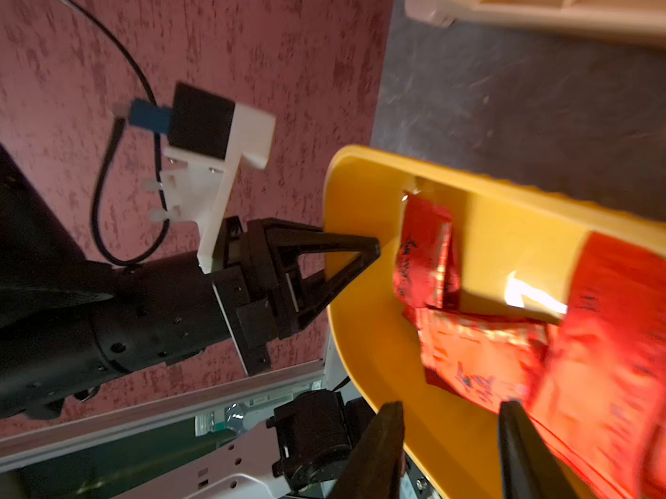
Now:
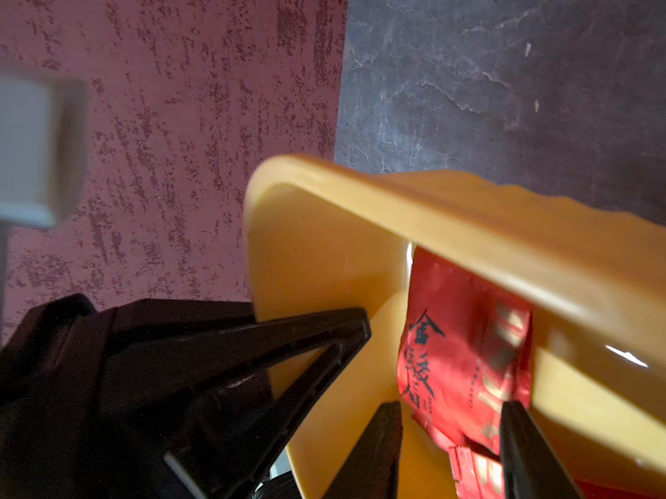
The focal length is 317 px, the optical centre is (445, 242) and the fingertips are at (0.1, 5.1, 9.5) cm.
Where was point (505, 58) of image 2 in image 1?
[474, 105]
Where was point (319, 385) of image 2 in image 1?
[350, 274]
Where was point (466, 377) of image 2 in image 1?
[426, 266]
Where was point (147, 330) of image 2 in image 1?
[278, 228]
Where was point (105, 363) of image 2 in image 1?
[266, 235]
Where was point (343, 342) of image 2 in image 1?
[366, 253]
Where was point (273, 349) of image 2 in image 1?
[332, 243]
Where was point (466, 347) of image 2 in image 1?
[427, 249]
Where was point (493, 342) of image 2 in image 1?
[438, 243]
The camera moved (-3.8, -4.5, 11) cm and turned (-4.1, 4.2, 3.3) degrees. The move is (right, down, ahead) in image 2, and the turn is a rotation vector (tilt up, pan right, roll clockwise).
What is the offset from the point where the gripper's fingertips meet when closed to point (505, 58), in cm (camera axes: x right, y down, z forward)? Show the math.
Same point in image 1: (474, 105)
Lens distortion: small
Without the rotation = (474, 105) rotated by (4.1, -4.2, -3.3) degrees = (442, 77)
Disparity in x = 442 - 505 = -63 px
Pixels from centre = 442 - 445 = -3 px
Depth = (focal length · move right - pixels from centre · move ahead) / disparity = (317 · (-3.8) - (-3) · 11) / (-63) = (-1204.6 - (-33)) / (-63) = -1171.6 / (-63) = 18.6 cm
Right of the camera ≈ 3.5 cm
Down from the camera ≈ -10.0 cm
From the fingertips = (right, down, depth) - fingertips = (3.5, -10.0, 18.6) - (0.1, 5.1, 9.5) = (3.4, -15.1, 9.1) cm
If I closed now, would that point be between the fingertips? no
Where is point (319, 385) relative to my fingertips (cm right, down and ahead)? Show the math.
Same point in image 1: (350, 274)
Lens distortion: small
Without the rotation = (350, 274) rotated by (4.1, -4.2, -3.3) degrees = (326, 258)
Disparity in y = 258 - 385 = -127 px
Pixels from centre = 258 - 242 = 16 px
Depth = (focal length · move down - pixels from centre · move ahead) / disparity = (317 · (-4.5) - 16 · 11) / (-127) = (-1426.5 - 176) / (-127) = -1602.5 / (-127) = 12.6 cm
Right of the camera ≈ -5.1 cm
Down from the camera ≈ 5.4 cm
From the fingertips = (right, down, depth) - fingertips = (-5.1, 5.4, 12.6) - (0.1, 5.1, 9.5) = (-5.2, 0.3, 3.1) cm
If I closed now, would that point be between the fingertips? no
